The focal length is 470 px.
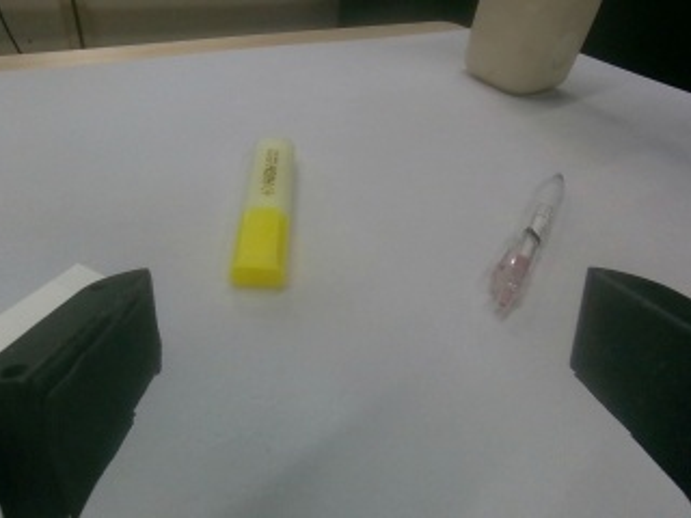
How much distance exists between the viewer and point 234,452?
15.0cm

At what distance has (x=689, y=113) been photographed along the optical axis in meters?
0.459

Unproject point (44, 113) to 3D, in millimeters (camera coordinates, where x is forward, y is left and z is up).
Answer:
(294, 197, 95)

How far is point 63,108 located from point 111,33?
1.288 meters

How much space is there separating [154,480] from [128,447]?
14 millimetres

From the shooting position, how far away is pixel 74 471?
60mm

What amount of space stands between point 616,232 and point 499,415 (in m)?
0.165

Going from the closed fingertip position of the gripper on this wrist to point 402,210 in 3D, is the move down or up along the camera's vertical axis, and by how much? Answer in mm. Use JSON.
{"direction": "up", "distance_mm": 35}

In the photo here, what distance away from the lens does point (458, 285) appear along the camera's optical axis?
227 millimetres

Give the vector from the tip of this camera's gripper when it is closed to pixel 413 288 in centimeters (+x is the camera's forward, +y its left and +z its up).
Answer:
(10.8, -2.8, -0.6)

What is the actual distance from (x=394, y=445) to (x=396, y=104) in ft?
0.962

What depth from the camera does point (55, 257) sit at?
0.201 m

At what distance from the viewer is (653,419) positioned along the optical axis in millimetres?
76

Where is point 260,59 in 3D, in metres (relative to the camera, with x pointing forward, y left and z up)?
(0.421, 0.078, 0.182)

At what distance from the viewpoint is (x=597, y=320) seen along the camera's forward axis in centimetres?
8.8

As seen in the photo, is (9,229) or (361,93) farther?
(361,93)

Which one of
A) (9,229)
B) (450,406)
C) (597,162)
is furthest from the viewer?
(597,162)

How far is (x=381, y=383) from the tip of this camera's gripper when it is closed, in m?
0.077

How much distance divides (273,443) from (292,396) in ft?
0.063

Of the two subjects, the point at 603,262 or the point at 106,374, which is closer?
the point at 106,374

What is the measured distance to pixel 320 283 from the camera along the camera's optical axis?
215 mm

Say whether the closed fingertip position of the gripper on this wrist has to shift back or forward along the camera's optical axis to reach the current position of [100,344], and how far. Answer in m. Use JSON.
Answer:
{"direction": "back", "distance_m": 0.047}

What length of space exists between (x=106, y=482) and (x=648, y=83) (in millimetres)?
605

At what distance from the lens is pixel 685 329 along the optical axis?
0.070 metres

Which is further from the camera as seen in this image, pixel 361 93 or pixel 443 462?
pixel 361 93

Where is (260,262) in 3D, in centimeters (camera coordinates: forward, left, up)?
(20.1, 3.7, -0.1)

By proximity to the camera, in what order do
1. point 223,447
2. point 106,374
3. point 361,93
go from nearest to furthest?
point 106,374
point 223,447
point 361,93
